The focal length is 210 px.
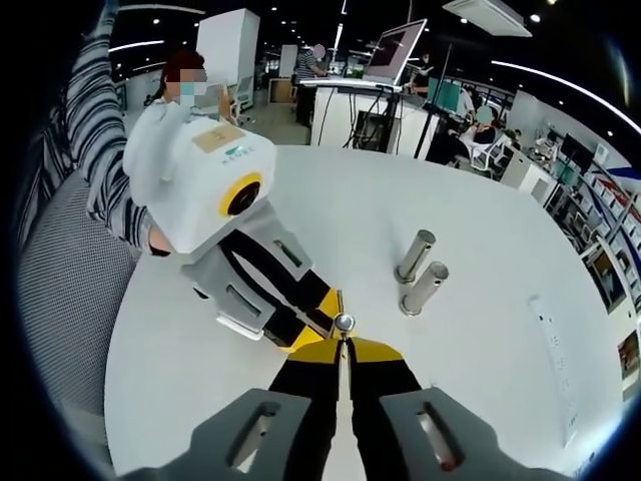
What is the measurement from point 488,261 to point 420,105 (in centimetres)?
223.7

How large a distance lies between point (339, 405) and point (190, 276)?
143 millimetres

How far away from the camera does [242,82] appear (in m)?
2.523

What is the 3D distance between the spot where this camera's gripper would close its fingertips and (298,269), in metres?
0.059

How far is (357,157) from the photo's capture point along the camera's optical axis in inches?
17.63

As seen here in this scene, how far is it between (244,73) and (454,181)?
394.9 centimetres

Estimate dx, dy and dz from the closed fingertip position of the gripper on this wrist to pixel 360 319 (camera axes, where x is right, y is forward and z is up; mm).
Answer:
(21, 66, -8)

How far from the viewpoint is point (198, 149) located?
70 mm

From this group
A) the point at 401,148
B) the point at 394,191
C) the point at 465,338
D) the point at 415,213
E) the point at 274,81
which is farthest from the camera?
the point at 274,81

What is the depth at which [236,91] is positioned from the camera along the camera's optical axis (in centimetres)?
242.4

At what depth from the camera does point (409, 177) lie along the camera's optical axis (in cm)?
41.6

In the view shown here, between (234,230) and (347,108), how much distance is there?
1.952 m

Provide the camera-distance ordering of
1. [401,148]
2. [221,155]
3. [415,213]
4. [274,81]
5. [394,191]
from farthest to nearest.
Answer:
[274,81] → [401,148] → [394,191] → [415,213] → [221,155]

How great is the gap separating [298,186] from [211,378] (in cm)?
29.4

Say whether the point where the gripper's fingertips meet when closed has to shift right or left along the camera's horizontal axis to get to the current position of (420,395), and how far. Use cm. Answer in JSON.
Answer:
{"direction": "right", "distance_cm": 2.4}

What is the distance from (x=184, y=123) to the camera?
0.231ft

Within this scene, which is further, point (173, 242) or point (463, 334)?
point (463, 334)

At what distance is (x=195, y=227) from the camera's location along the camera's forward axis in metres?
0.082

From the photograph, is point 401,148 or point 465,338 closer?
point 465,338

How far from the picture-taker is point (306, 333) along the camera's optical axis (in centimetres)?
13.3

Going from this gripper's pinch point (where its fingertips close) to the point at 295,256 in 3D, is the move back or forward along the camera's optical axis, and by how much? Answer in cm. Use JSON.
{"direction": "forward", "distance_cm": 2.8}

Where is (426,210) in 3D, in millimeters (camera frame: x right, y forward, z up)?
(158, 336, 59)

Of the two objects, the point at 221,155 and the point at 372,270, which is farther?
the point at 372,270

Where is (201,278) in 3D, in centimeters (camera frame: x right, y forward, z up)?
(-7.9, 10.9, -2.0)

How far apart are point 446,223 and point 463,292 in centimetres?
13.5

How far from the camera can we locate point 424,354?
16.9 centimetres

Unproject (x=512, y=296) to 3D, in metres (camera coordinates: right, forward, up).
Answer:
(0.267, 0.226, -0.076)
